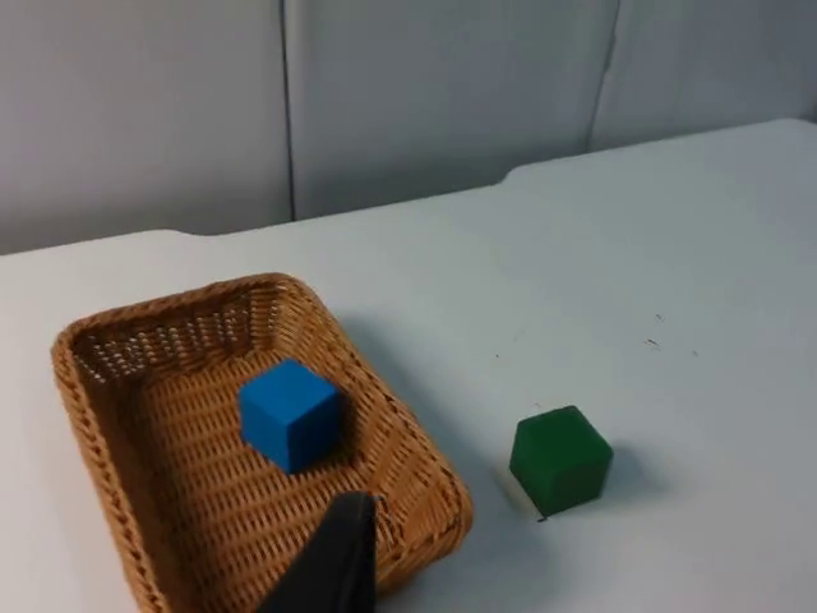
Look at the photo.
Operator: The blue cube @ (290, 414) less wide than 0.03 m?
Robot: No.
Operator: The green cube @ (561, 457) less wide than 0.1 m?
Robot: Yes.
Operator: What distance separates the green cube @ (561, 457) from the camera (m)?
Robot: 0.534 m.
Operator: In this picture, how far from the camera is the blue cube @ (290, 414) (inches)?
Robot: 20.8 in.
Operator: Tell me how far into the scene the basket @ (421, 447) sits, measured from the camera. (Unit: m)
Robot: 0.510 m.
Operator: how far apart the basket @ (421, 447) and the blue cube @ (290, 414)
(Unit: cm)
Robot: 9.3 cm.
